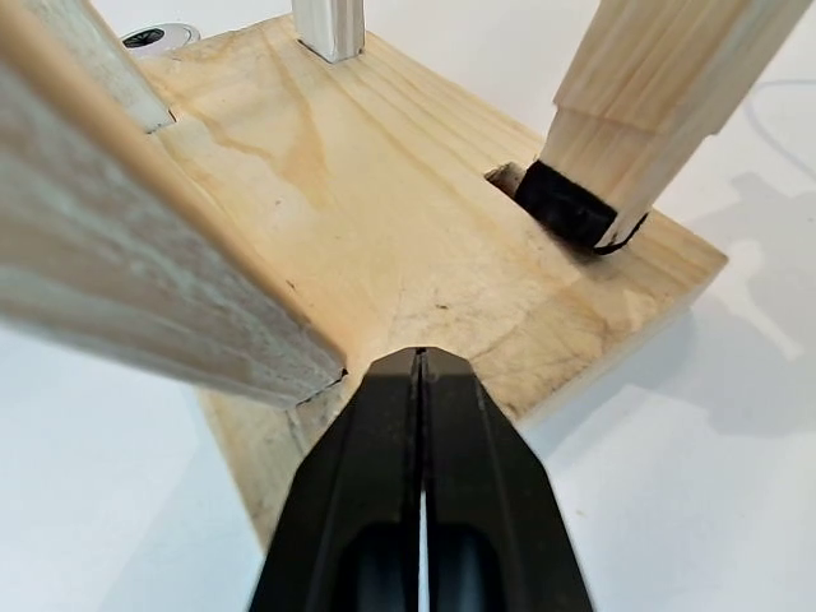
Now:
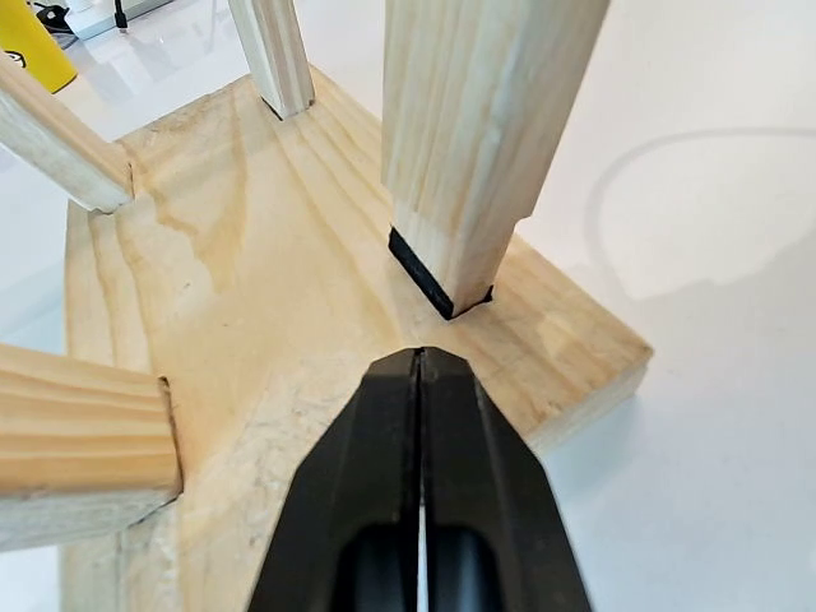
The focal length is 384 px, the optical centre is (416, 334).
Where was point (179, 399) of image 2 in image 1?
moved
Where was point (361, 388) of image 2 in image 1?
on the gripper
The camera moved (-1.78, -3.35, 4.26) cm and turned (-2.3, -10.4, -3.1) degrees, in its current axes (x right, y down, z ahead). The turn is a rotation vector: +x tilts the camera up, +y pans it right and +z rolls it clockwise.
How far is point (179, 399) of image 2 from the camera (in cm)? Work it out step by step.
Same point in image 1: it moved, so can't triangulate
Depth ≈ 12.1 cm
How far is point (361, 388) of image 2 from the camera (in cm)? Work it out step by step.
Same point in image 1: it moves with the camera, so can't triangulate
Depth ≈ 7.7 cm
